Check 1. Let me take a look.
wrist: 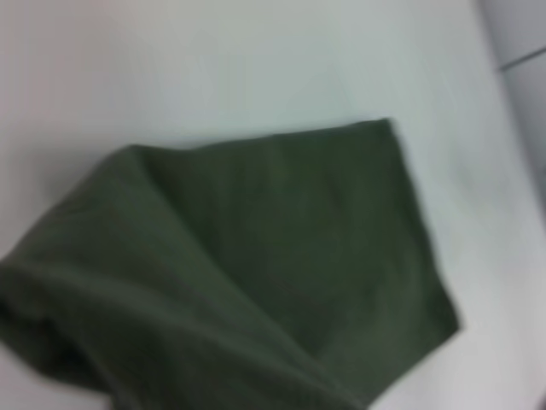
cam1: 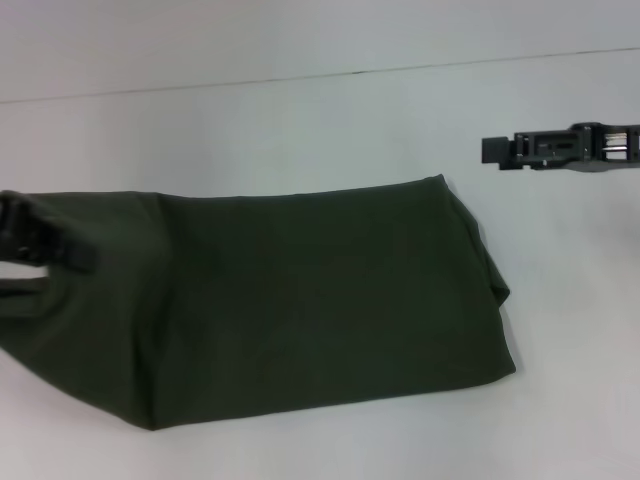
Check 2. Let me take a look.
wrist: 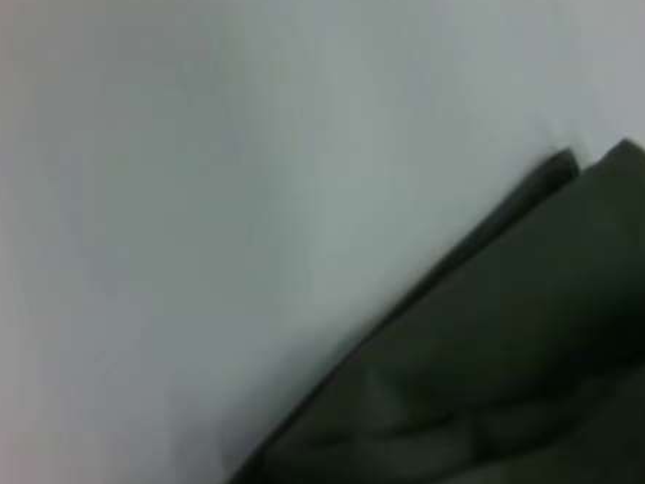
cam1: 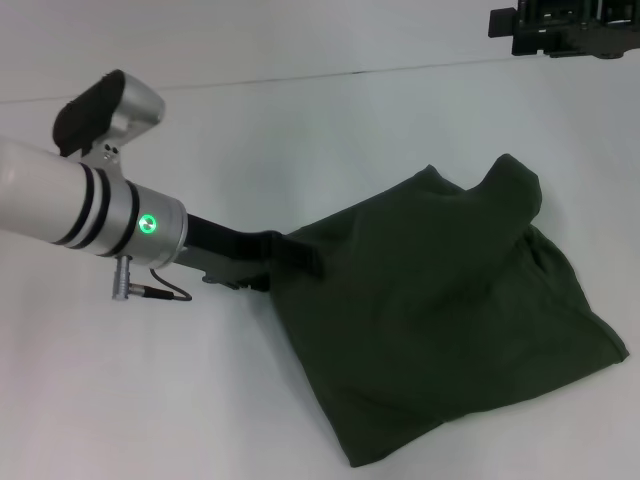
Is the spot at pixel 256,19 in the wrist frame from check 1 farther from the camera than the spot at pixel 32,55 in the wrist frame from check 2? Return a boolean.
True
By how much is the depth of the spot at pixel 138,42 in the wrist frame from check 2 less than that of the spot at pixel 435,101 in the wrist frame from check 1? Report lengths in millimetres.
461 millimeters
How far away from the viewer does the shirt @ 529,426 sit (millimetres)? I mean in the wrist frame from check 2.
245 millimeters
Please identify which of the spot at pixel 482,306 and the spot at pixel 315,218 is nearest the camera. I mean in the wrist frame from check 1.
The spot at pixel 315,218
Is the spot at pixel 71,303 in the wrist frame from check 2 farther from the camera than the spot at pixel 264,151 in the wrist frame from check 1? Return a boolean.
False
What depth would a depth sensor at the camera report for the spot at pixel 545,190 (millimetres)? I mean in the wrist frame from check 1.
821 millimeters
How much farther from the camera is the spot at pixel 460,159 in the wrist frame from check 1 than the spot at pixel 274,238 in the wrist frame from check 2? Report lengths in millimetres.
455 millimeters
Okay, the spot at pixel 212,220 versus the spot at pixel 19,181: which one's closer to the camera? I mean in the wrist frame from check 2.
The spot at pixel 19,181
